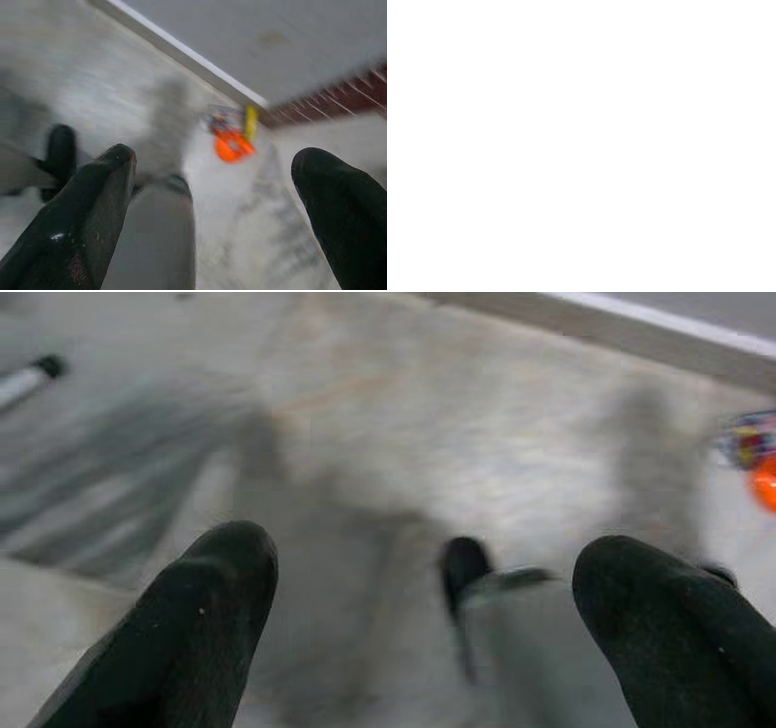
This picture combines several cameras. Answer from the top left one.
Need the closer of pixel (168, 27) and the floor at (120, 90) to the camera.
pixel (168, 27)
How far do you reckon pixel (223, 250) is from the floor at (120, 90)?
about 49.9 cm
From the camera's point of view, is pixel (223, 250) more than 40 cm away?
yes
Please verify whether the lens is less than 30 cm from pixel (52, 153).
no
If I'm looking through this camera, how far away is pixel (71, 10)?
about 59.4 cm
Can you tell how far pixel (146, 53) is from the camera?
about 61.3 cm
